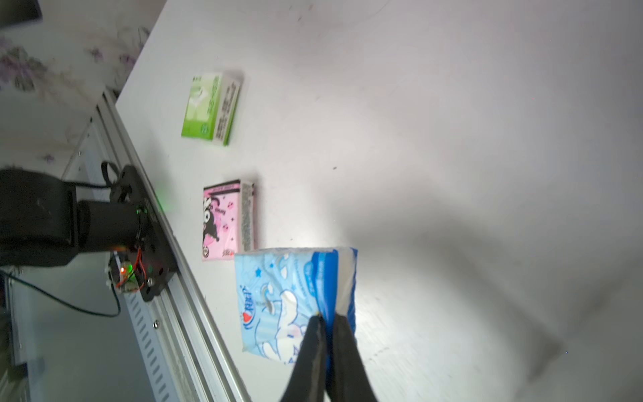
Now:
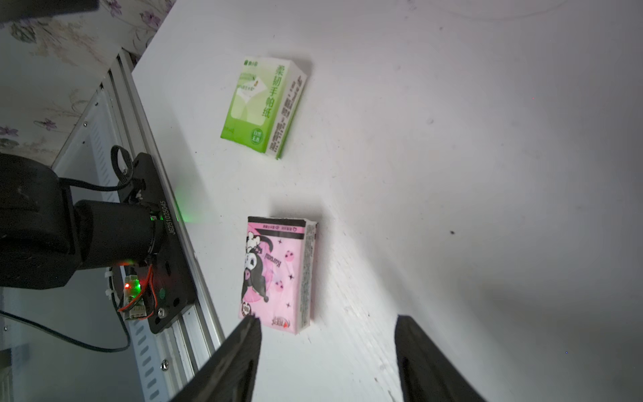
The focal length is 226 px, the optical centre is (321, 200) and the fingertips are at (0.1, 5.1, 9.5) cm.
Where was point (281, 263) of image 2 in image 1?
[225, 212]
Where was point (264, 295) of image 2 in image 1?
[216, 237]
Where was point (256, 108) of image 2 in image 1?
[202, 109]
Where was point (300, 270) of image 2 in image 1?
[238, 213]
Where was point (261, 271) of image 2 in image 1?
[213, 221]
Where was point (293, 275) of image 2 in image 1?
[234, 218]
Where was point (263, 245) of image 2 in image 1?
[213, 202]
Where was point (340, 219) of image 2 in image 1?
[269, 178]
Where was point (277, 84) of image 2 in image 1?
[215, 90]
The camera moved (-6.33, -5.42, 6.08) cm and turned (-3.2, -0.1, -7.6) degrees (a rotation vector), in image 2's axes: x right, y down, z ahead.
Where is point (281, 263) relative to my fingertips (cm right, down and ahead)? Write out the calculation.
Match in image 1: (225, 212)
Lens distortion: small
Corrected for the turn = (225, 212) rotated by (3.2, 0.1, 7.6) degrees = (226, 187)
Disparity in y = 187 - 263 = -76 px
Pixels from centre = 187 - 200 = -13 px
Depth = (focal length × move down - pixels from centre × move ahead) / disparity = (226 × (-5.42) - (-13) × 6.08) / (-76) = (-1224.92 - (-79.04)) / (-76) = -1145.88 / (-76) = 15.1 cm
Right of the camera ≈ -2.7 cm
Down from the camera ≈ 3.9 cm
Offset = (right, down, depth) - fingertips = (-2.7, 3.9, 15.1) - (0.1, 5.1, 9.5) = (-2.8, -1.2, 5.6) cm
Between the fingers? no
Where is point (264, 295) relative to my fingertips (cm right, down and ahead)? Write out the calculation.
Match in image 1: (216, 237)
Lens distortion: small
Corrected for the turn = (216, 237) rotated by (3.2, 0.1, 7.6) degrees = (214, 210)
Disparity in y = 210 - 295 = -85 px
Pixels from centre = 210 - 200 = 10 px
Depth = (focal length × move down - pixels from centre × move ahead) / disparity = (226 × (-5.42) - 10 × 6.08) / (-85) = (-1224.92 - 60.8) / (-85) = -1285.72 / (-85) = 15.1 cm
Right of the camera ≈ -3.8 cm
Down from the camera ≈ 6.0 cm
Offset = (right, down, depth) - fingertips = (-3.8, 6.0, 15.1) - (0.1, 5.1, 9.5) = (-3.9, 0.9, 5.6) cm
Between the fingers? no
